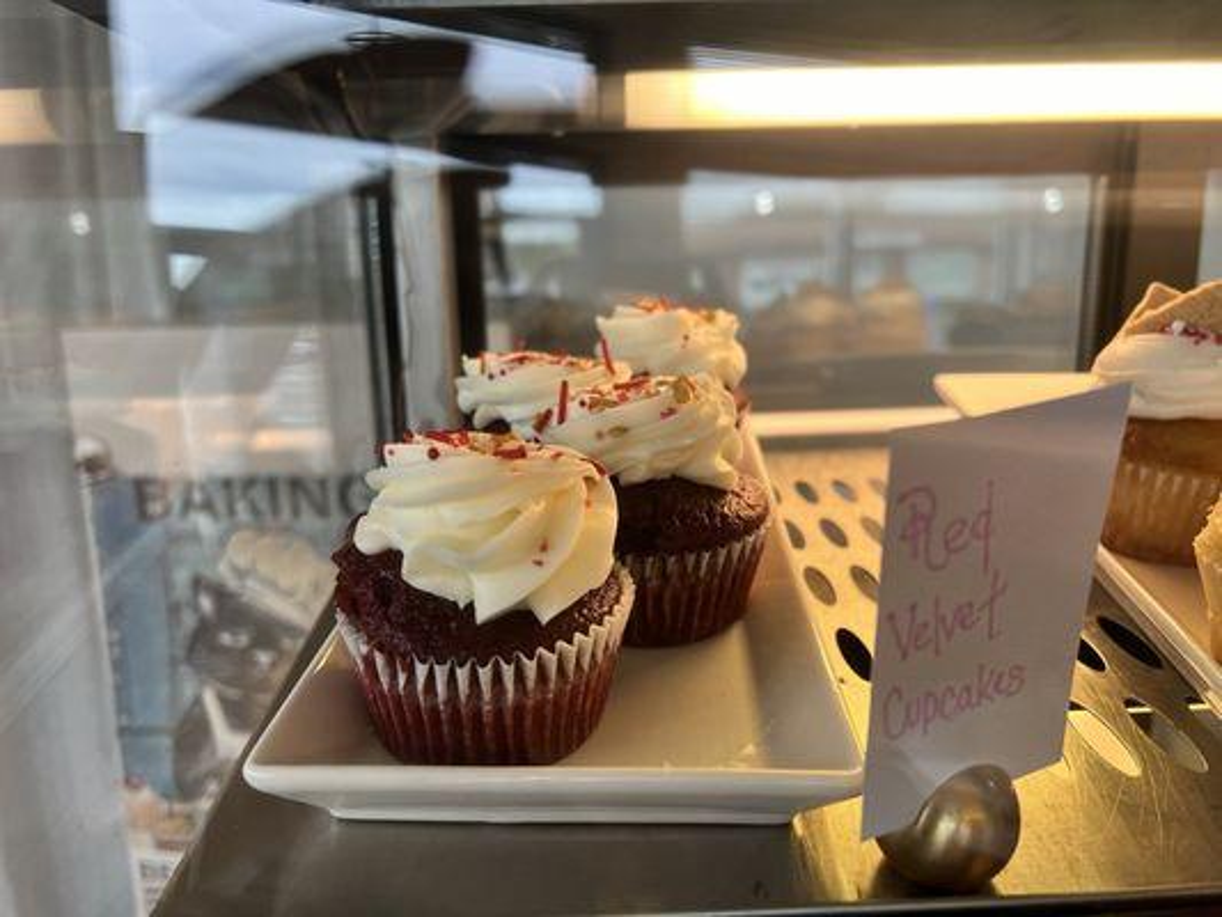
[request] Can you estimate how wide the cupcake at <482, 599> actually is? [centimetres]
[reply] 7.2 cm
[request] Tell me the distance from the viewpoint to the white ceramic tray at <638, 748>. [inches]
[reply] 17.4 in
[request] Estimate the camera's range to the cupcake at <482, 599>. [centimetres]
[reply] 42.2 cm
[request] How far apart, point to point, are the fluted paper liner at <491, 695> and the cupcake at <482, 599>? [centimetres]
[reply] 2.5 cm
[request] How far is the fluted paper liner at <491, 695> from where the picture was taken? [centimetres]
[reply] 42.9 cm
